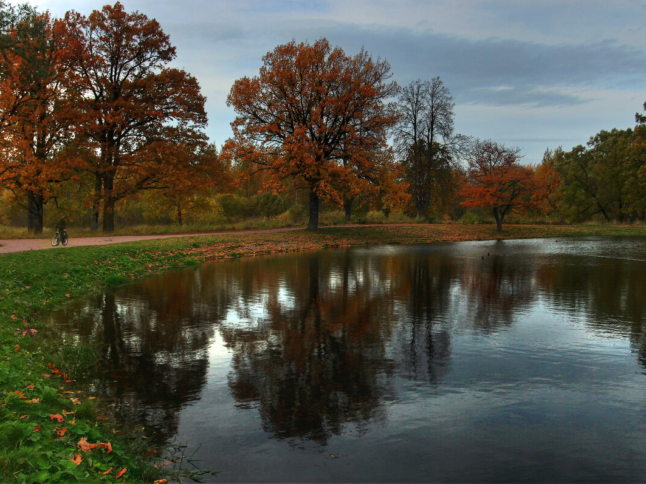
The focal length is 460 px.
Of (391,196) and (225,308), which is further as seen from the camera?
(391,196)

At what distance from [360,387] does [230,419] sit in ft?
5.97

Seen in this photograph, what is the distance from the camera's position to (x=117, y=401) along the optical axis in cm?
596

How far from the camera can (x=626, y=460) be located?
4412 mm

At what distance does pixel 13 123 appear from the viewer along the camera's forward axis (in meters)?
30.1

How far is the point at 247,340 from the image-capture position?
28.3ft

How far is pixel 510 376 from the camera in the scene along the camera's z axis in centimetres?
659

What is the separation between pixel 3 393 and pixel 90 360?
1893mm

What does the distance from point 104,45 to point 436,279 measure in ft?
95.2

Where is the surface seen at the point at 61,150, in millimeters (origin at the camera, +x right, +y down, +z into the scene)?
(-20296, -7133, 36207)

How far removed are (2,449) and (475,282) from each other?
13836 mm

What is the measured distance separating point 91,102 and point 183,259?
17907 mm

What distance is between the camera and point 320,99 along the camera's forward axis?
32824 millimetres

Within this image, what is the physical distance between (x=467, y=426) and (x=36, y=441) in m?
4.36

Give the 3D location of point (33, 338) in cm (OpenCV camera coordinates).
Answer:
(-528, 176, 852)

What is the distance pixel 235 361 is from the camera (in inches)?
295

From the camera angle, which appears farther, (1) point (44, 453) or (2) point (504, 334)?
(2) point (504, 334)

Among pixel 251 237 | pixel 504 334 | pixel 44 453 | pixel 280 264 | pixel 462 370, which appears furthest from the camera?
pixel 251 237

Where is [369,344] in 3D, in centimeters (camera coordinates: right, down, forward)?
(85, 184, 828)

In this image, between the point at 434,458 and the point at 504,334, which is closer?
the point at 434,458

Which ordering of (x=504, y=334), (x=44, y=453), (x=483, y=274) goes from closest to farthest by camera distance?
(x=44, y=453), (x=504, y=334), (x=483, y=274)

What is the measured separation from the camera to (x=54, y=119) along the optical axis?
30948 millimetres

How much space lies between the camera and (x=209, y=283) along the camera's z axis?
49.7ft
